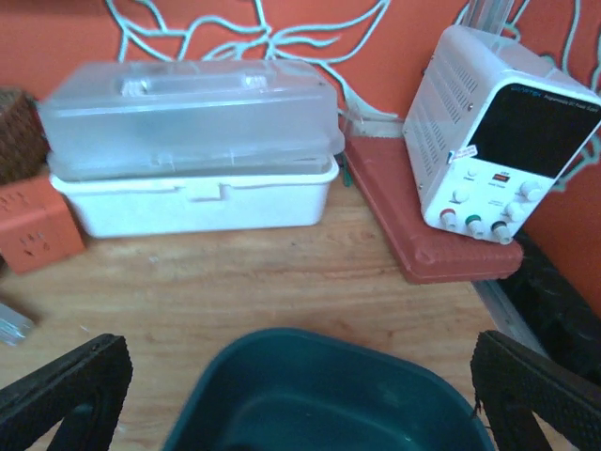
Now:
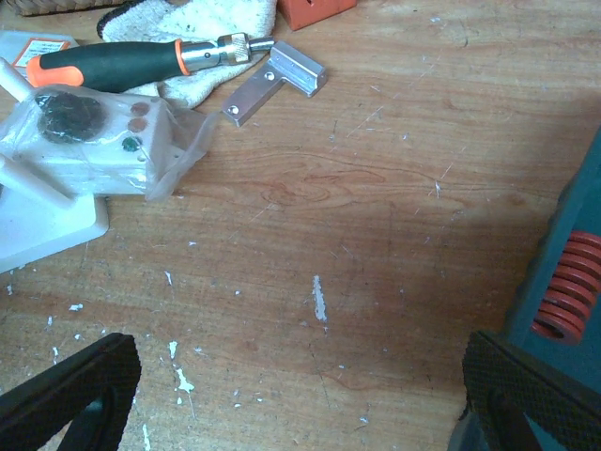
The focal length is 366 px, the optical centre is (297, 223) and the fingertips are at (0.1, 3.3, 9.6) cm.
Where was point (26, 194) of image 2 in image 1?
out of view
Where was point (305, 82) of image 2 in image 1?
[8, 331]
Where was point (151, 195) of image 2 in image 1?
out of view
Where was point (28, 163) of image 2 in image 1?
out of view
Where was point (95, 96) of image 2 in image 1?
out of view
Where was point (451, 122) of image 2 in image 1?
[148, 356]
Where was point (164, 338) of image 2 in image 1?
out of view
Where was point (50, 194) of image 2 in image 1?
out of view
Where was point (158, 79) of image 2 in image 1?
out of view
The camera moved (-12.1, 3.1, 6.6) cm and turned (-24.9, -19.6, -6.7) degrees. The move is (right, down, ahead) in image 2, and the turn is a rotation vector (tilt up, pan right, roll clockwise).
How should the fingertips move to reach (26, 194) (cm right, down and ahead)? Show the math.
Match in image 1: out of view, so can't triangulate
Estimated depth ≈ 21.2 cm
Right of the camera ≈ -15.9 cm
Down from the camera ≈ -1.7 cm
Offset = (right, down, depth) - fingertips = (-15.9, -1.7, 21.2) - (0.1, 3.3, 9.6) = (-16.0, -5.0, 11.6) cm
Between the fingers? no
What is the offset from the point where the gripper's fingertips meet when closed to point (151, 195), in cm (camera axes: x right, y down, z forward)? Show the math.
Match in image 1: out of view, so can't triangulate
Estimated depth ≈ 23.4 cm
Right of the camera = (x - centre x) · depth / focal length = (151 - 297) · 23.4 / 366 = -9.3 cm
Down from the camera = (y - centre y) · depth / focal length = (195 - 223) · 23.4 / 366 = -1.8 cm
Offset = (right, down, depth) - fingertips = (-9.3, -1.8, 23.4) - (0.1, 3.3, 9.6) = (-9.4, -5.1, 13.8) cm
Between the fingers? no
